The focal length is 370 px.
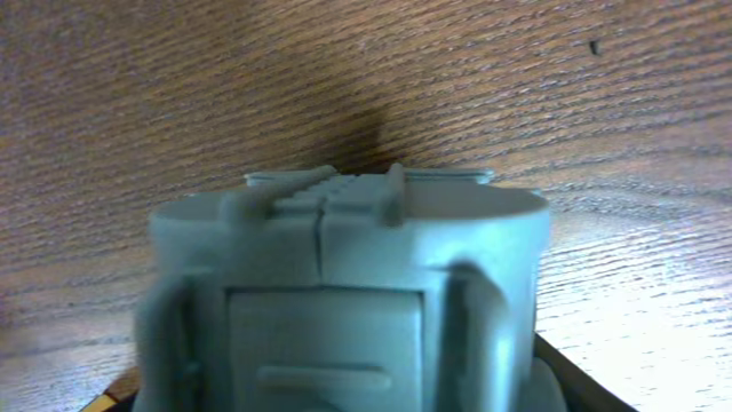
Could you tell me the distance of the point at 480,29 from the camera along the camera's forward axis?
0.297 feet

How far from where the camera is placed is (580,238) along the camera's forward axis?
0.312 ft

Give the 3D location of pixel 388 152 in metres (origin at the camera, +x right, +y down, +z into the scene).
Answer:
(0.007, -0.014, 0.098)

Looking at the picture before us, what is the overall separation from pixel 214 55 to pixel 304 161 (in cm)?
3.7

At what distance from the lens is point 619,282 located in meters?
0.096

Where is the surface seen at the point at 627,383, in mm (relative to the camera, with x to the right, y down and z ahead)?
(72, 49, 100)

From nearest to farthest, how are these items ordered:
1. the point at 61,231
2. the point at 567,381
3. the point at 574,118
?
the point at 567,381, the point at 574,118, the point at 61,231

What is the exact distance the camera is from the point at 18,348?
0.121 m

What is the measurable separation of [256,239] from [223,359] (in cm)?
2.1

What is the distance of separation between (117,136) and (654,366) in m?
0.161

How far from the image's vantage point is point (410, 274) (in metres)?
0.055

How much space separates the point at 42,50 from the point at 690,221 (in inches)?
7.07

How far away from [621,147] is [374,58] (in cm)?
6.5

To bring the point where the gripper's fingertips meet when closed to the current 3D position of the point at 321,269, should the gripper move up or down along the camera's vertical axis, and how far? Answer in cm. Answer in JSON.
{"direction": "up", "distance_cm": 2.5}

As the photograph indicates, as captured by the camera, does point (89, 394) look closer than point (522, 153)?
No

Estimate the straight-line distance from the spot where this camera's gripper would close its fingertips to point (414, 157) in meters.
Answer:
0.049

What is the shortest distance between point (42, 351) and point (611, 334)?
0.567ft

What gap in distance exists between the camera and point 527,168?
0.309 ft

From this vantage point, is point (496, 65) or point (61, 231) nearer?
point (496, 65)

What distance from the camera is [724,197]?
0.090 metres

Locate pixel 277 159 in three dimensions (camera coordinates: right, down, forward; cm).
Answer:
(-2.3, -1.2, 10.1)

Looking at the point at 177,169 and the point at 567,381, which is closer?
the point at 567,381

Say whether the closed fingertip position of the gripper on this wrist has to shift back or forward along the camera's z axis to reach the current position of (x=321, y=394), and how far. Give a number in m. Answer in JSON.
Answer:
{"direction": "back", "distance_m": 0.035}

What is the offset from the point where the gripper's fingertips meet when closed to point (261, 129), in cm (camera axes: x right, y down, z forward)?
(-2.7, -5.5, 0.6)

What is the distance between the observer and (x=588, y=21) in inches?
3.44

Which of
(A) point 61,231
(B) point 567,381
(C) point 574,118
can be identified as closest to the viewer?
(B) point 567,381

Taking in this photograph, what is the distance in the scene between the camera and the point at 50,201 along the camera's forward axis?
0.111m
